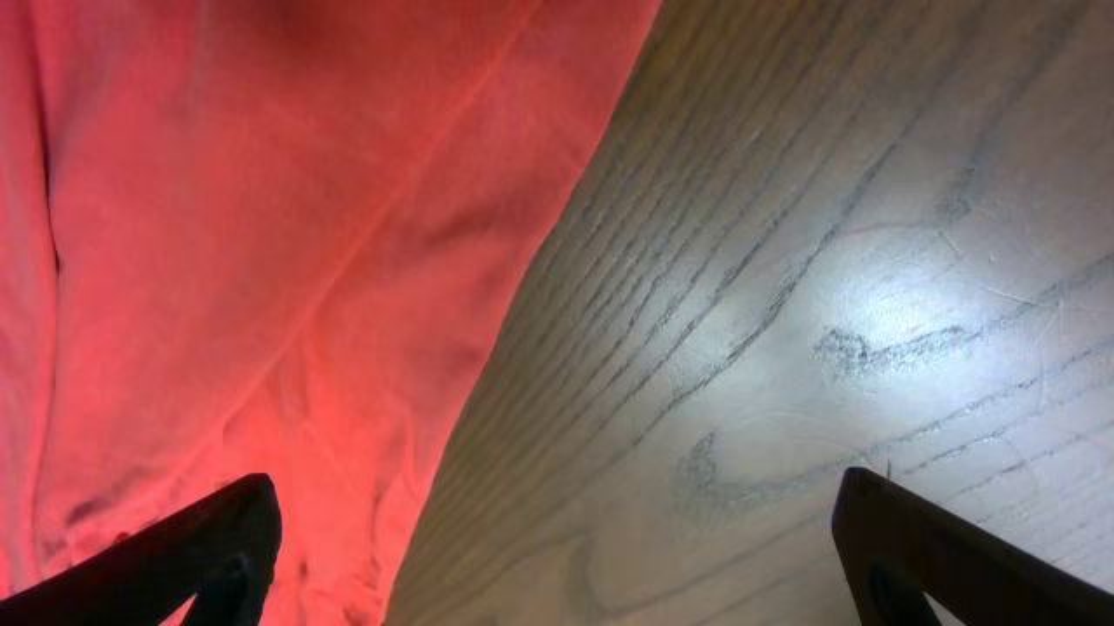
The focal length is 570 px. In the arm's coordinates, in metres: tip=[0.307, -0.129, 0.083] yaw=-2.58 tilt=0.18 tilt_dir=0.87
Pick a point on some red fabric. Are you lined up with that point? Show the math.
Red fabric: pixel (291, 164)
Going straight down, the gripper lands at: (606, 282)
Error right in the image ≈ -0.100 m
Error up in the image ≈ 0.034 m
Image right, in the arm's axes = (cos(yaw), sin(yaw)) = (cos(-2.58), sin(-2.58)) = (-0.846, -0.533)
Image up, in the arm's axes = (-sin(yaw), cos(yaw)) = (0.533, -0.846)
Move = error right * image right + error up * image up = -0.100 * (-0.846, -0.533) + 0.034 * (0.533, -0.846) = (0.103, 0.025) m
Goal = tip + move = (0.307, -0.129) + (0.103, 0.025) = (0.410, -0.104) m
Distance to move = sqrt(0.103^2 + 0.025^2) = 0.106 m
Lined up (within 0.02 m)? 0.106 >= 0.02, so no
